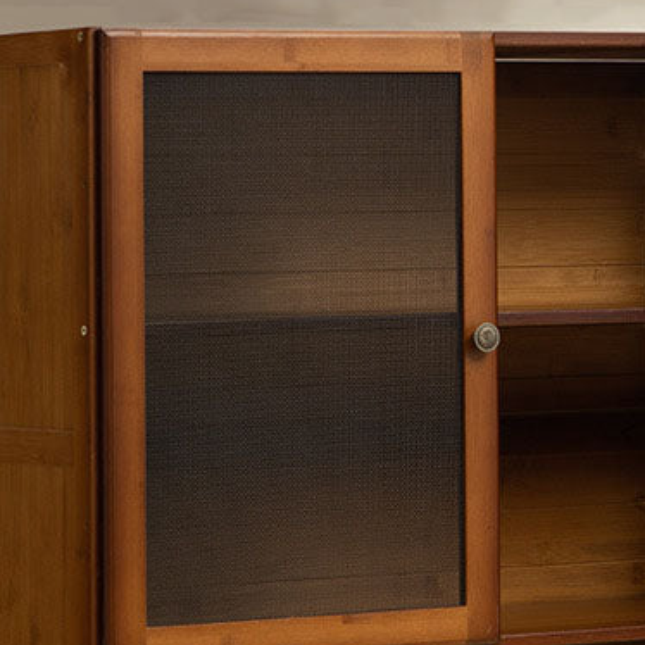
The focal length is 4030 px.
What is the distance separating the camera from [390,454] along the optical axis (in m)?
4.34

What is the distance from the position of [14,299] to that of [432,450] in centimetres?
48

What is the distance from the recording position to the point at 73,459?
164 inches

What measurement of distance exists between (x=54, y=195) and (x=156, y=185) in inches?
4.9

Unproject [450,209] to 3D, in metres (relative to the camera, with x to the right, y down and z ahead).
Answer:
(0.14, -0.12, 4.36)

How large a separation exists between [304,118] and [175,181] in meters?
0.18

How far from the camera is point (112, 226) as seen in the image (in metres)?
4.10

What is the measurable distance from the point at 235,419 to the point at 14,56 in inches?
18.2

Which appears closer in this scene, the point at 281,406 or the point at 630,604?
the point at 281,406

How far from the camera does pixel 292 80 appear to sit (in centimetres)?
426

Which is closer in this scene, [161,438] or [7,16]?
[161,438]

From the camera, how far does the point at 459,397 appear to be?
4.37m

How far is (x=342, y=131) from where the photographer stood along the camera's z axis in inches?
169

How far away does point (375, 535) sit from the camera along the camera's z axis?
432 cm

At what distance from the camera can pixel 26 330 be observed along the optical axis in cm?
430

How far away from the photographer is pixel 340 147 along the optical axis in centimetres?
430

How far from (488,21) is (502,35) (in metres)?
0.91

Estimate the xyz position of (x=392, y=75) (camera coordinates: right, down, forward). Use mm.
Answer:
(75, -265, 4324)

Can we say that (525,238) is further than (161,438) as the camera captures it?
Yes

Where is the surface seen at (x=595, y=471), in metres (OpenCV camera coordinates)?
(0.36, 0.19, 5.26)

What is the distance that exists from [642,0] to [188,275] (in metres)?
1.44
